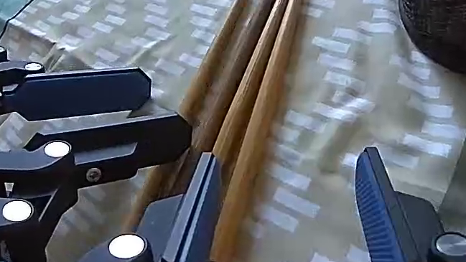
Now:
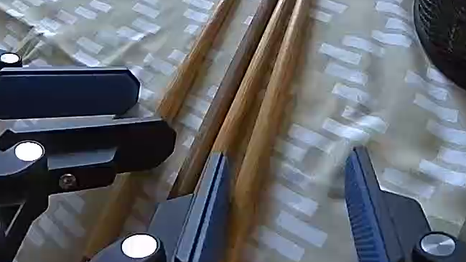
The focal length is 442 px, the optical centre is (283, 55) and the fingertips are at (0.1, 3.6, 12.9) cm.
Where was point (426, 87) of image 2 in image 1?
[410, 68]
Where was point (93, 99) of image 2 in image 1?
[109, 97]
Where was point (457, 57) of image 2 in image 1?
[437, 38]
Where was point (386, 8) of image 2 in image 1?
[373, 1]
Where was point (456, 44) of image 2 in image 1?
[433, 26]
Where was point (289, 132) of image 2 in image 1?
[285, 117]
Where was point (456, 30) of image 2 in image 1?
[431, 13]
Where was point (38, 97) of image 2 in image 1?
[59, 97]
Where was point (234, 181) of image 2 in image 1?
[236, 164]
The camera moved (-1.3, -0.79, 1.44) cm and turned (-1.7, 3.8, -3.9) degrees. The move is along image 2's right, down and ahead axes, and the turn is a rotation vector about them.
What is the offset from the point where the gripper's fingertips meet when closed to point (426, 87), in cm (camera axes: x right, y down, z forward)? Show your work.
In image 1: (410, 68)
Lens distortion: small
With the camera's turn undone = (410, 68) rotated by (1.7, -3.8, 3.9) degrees = (378, 62)
Parallax in x = 378 − 426 = -48 px
Pixels from centre = 378 − 283 = 95 px
Depth = (focal length × move right − pixels from centre × move ahead) / parallax = (442 × (-1.3) − 95 × 1.44) / (-48) = (-574.6 − 136.8) / (-48) = -711.4 / (-48) = 14.8 cm
Right of the camera ≈ 5.0 cm
Down from the camera ≈ 1.1 cm
From the fingertips = (right, down, depth) − fingertips = (5.0, 1.1, 14.8) − (0.1, 3.6, 12.9) = (4.9, -2.5, 1.9) cm
Between the fingers? no
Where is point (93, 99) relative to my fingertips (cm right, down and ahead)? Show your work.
In image 1: (109, 97)
Lens distortion: too large to triangulate
Depth by eye ≈ 14.6 cm
Right of the camera ≈ -6.7 cm
Down from the camera ≈ 1.6 cm
From the fingertips = (right, down, depth) − fingertips = (-6.7, 1.6, 14.6) − (0.1, 3.6, 12.9) = (-6.8, -2.0, 1.7) cm
Between the fingers? no
